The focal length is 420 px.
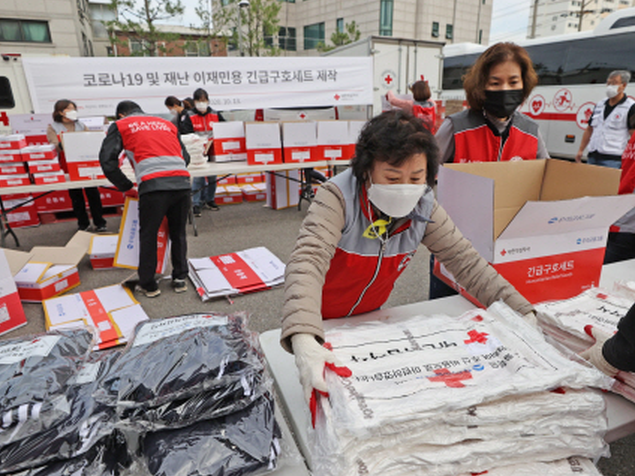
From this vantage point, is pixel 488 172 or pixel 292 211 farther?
pixel 292 211

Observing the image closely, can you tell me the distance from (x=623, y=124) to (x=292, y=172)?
201 inches

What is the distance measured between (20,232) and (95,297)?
9.63 ft

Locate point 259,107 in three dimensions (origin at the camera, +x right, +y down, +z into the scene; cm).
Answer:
(-93, -219, 710)

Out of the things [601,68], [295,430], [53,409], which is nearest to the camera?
[53,409]

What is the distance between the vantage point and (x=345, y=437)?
77cm

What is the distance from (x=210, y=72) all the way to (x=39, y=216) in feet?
10.6

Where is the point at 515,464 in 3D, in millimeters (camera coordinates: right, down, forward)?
(434, 494, 866)

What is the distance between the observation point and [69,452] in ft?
2.87

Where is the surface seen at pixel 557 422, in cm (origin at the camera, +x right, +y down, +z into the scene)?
(52, 40, 86)

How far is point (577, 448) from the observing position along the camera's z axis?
872 millimetres

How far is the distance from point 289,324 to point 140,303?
2.94 metres

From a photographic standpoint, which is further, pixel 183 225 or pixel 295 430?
pixel 183 225

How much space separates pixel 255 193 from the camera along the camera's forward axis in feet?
23.6

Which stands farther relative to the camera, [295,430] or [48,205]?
[48,205]

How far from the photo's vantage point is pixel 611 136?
17.7 feet

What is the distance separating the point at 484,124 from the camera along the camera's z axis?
2.08 m

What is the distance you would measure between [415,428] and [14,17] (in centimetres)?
2042

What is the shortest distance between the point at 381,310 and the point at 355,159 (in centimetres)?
60

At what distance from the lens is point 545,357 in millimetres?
942

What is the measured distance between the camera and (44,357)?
973 mm

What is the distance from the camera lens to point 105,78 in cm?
645

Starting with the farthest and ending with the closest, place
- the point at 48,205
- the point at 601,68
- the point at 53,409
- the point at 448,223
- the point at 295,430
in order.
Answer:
the point at 601,68, the point at 48,205, the point at 448,223, the point at 295,430, the point at 53,409
